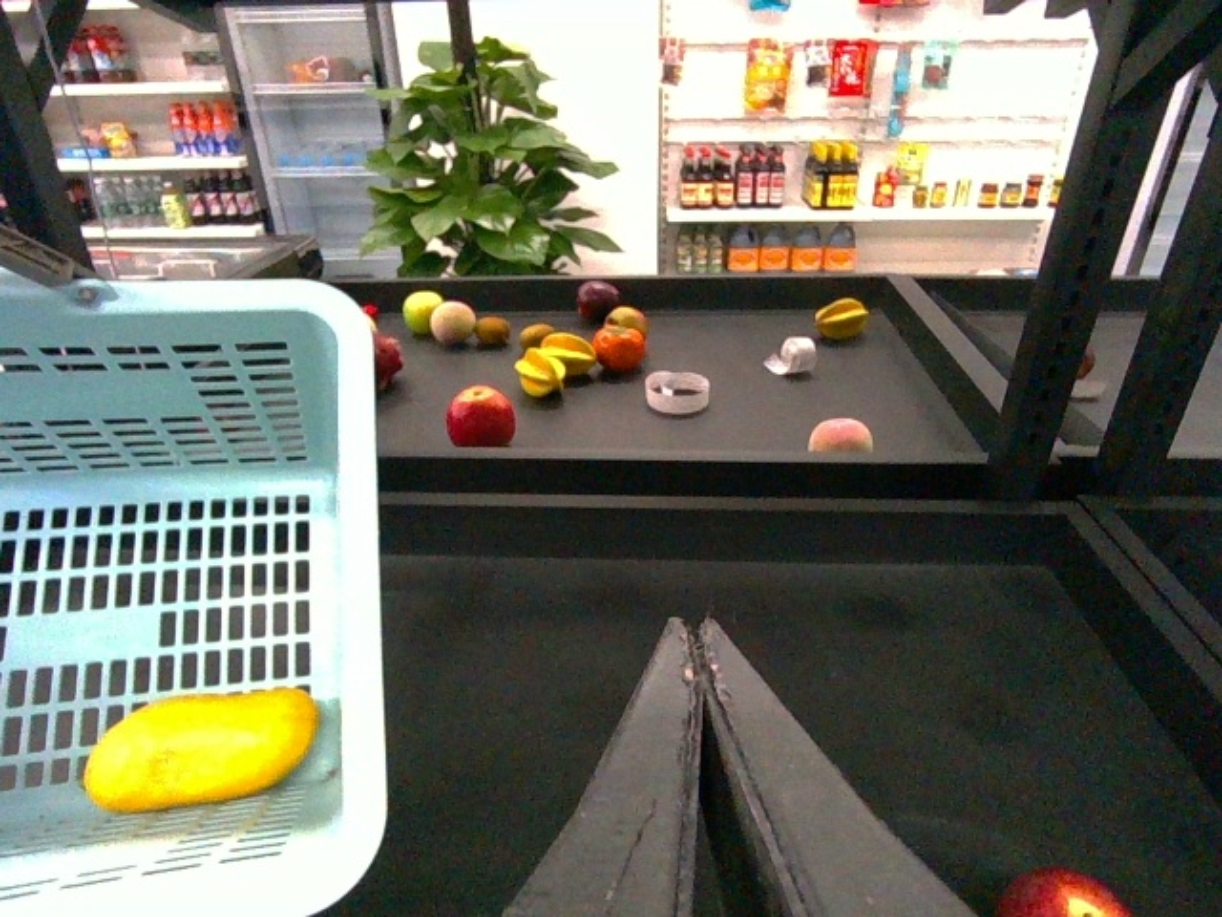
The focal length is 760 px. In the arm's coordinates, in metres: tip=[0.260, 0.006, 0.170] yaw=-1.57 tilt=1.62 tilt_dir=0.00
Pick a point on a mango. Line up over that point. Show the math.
Mango: at (201, 747)
Going straight down, the gripper lands: below the picture
Error right in the picture ≈ -0.244 m
Error up in the picture ≈ 0.221 m
Picture right, in the arm's axes = (cos(yaw), sin(yaw)) = (cos(-1.57), sin(-1.57)) = (0.001, -1.000)
Picture up, in the arm's axes = (-sin(yaw), cos(yaw)) = (1.000, 0.001)
Move = error right × picture right + error up × picture up = -0.244 × (0.001, -1.000) + 0.221 × (1.000, 0.001) = (0.221, 0.244) m
Goal = tip + move = (0.260, 0.006) + (0.221, 0.244) = (0.481, 0.250) m
Distance to move = √(0.221² + 0.244²) = 0.329 m
Lined up to begin with (within 0.02 m)? 0.329 ≥ 0.02, so no
